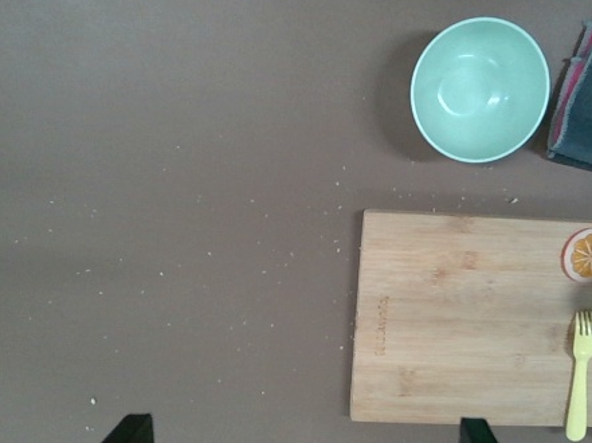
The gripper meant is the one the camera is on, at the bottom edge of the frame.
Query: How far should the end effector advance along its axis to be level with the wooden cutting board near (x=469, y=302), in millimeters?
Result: 367 mm.
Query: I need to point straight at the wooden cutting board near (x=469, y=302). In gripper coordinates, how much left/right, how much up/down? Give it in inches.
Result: Right: 5.6 in, then down: 1.8 in.
